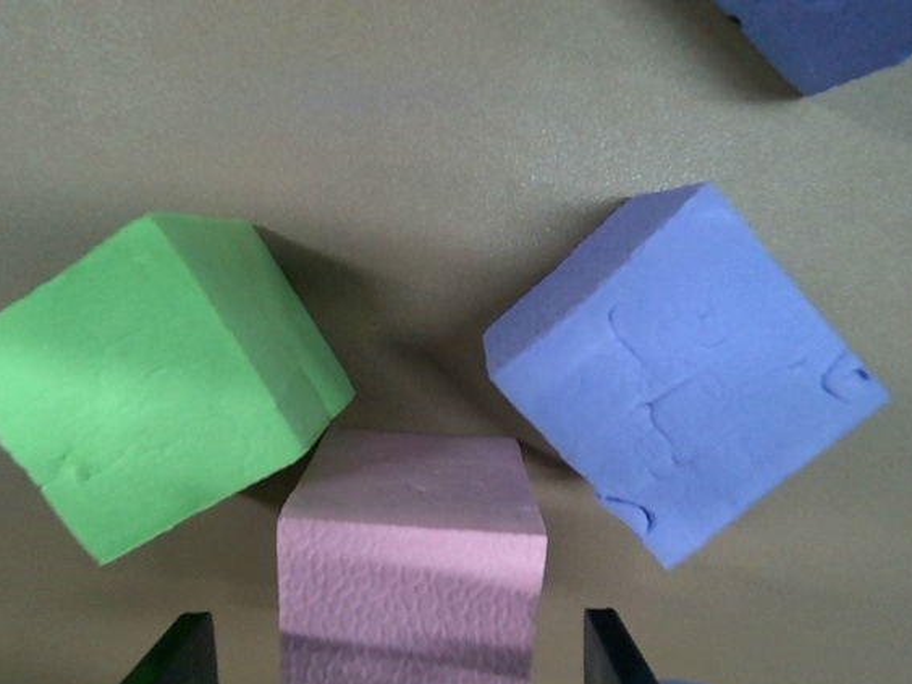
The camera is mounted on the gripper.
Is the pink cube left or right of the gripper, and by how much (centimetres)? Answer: right by 0.4
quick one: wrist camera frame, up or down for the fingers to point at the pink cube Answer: up
